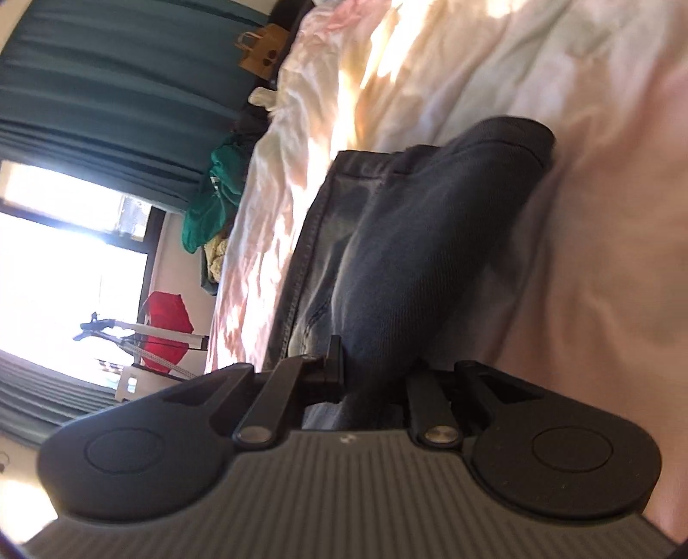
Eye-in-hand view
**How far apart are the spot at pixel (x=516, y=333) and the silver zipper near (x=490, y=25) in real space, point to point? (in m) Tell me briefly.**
I don't see any silver zipper in this image.

**What depth would a depth sensor at the camera report for the brown paper bag? (in m) Answer in a sentence.**
The estimated depth of the brown paper bag from the camera is 1.3m.

